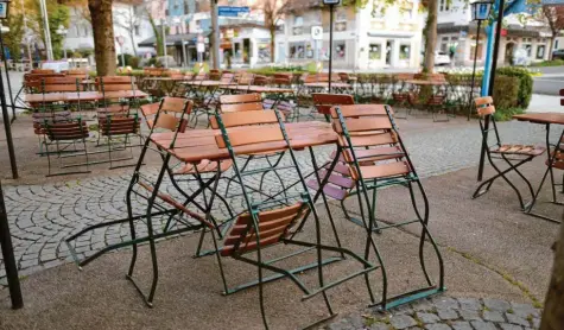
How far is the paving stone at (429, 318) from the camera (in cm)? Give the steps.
Endpoints: (417, 316), (439, 318)
True size ≈ 13.4 cm
Size in the image = √((439 − 417)² + (318 − 316)²) = 22 px
Focal length ≈ 460 px
Distance from the camera = focal length × true size ÷ size in the image = 460 × 13.4 ÷ 22 = 280.2 cm
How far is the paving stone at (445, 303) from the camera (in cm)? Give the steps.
Endpoints: (433, 302), (457, 303)
True size ≈ 15.4 cm
Size in the image = √((457 − 433)² + (303 − 302)²) = 24 px
Distance from the camera = focal length × true size ÷ size in the image = 460 × 15.4 ÷ 24 = 295.2 cm
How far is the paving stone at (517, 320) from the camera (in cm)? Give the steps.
Endpoints: (506, 317), (529, 323)
True size ≈ 14.3 cm
Size in the image = √((529 − 506)² + (323 − 317)²) = 24 px
Distance from the camera = focal length × true size ÷ size in the image = 460 × 14.3 ÷ 24 = 274.1 cm
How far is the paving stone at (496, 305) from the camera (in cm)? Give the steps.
Endpoints: (483, 302), (510, 306)
True size ≈ 16.9 cm
Size in the image = √((510 − 483)² + (306 − 302)²) = 27 px
Distance from the camera = focal length × true size ÷ size in the image = 460 × 16.9 ÷ 27 = 287.9 cm
